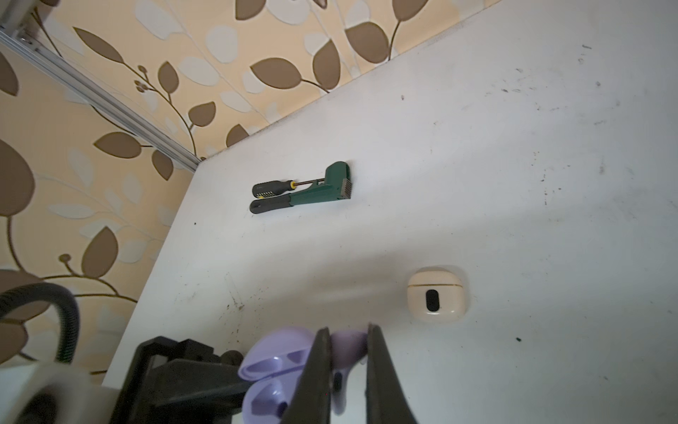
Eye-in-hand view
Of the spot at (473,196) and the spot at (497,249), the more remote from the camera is the spot at (473,196).
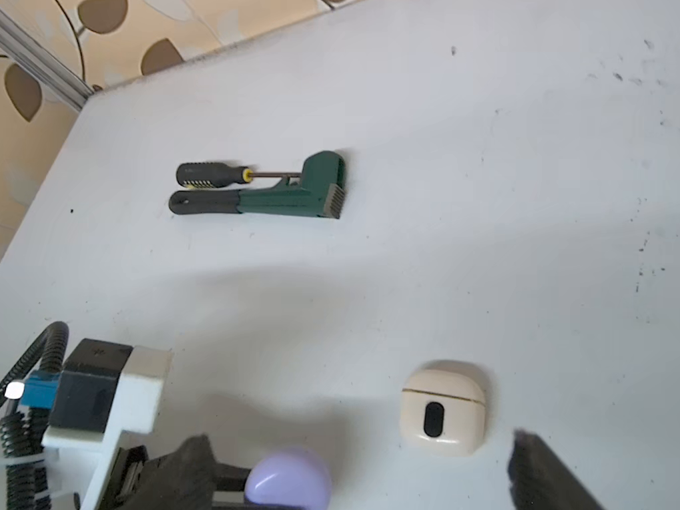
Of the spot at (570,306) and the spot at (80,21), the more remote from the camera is the spot at (80,21).
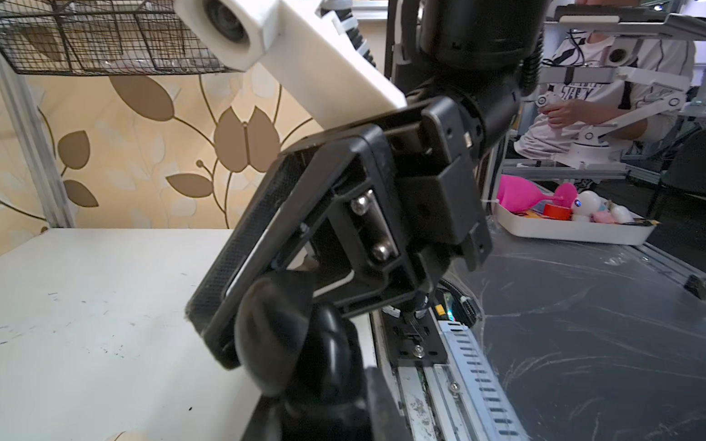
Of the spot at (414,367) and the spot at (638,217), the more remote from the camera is the spot at (638,217).
